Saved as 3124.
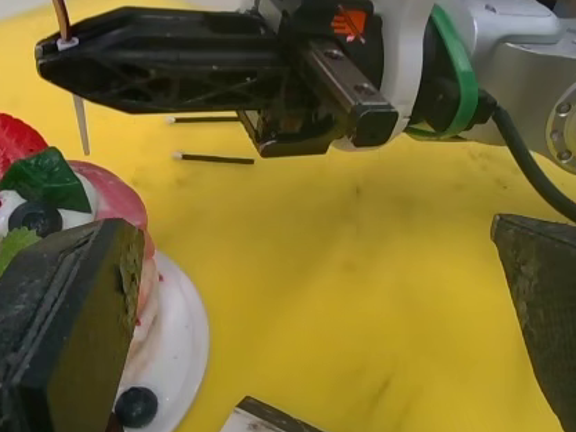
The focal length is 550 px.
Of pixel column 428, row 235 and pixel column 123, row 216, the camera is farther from pixel column 428, row 235.
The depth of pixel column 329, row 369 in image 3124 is 0.22 m.
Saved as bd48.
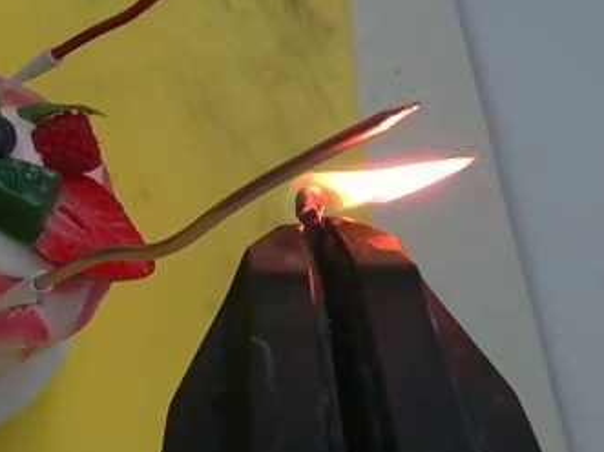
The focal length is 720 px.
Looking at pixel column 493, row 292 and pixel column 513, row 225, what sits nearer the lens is pixel column 493, row 292.
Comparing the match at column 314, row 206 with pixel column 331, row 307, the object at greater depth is the match at column 314, row 206.
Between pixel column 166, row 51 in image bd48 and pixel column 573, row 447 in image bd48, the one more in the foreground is pixel column 166, row 51 in image bd48.
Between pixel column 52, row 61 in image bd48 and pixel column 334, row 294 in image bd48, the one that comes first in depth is pixel column 334, row 294 in image bd48.
